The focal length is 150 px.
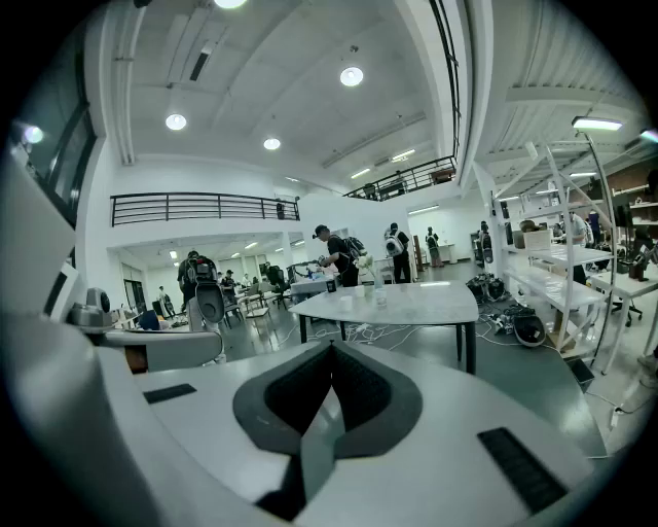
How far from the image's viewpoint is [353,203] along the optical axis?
4.58m

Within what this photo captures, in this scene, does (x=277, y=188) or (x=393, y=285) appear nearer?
(x=393, y=285)

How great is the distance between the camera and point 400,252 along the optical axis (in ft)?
10.75

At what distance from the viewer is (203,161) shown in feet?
10.84

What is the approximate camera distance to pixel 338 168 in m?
6.54

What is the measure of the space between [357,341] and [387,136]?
22.912ft

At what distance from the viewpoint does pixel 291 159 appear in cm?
545.9

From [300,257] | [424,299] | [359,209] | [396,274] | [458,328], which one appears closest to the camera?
[424,299]

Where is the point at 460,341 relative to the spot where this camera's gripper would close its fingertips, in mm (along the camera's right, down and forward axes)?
(1029, 551, 868)

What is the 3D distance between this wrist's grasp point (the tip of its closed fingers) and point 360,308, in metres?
0.81

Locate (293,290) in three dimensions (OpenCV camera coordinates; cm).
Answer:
(-63.2, 39.1, 241.0)

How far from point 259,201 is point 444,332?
593.6cm

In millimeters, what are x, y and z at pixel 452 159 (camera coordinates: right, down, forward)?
(3971, -3565, 3784)

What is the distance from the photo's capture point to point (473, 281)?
2.27 metres

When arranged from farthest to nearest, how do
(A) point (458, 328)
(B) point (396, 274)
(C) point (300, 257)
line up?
(C) point (300, 257)
(B) point (396, 274)
(A) point (458, 328)

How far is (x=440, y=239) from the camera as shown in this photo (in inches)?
190.95

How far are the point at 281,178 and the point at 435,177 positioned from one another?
574.8cm

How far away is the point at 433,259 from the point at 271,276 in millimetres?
5396

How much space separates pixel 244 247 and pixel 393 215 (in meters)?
5.09

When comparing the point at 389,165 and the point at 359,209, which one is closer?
the point at 359,209

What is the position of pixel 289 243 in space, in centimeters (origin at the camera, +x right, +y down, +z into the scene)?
(-158.3, -82.3, 545.0)

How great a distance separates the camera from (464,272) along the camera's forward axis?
351.2 centimetres

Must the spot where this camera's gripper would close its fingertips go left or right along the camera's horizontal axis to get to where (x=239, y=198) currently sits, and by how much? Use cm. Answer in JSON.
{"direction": "left", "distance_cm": 301.4}

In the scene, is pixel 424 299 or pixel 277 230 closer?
pixel 424 299

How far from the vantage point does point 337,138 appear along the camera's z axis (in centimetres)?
492.7

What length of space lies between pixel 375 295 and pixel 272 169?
20.109ft

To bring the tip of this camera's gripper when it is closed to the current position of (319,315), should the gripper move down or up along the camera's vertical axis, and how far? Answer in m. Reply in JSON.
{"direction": "down", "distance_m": 0.238}
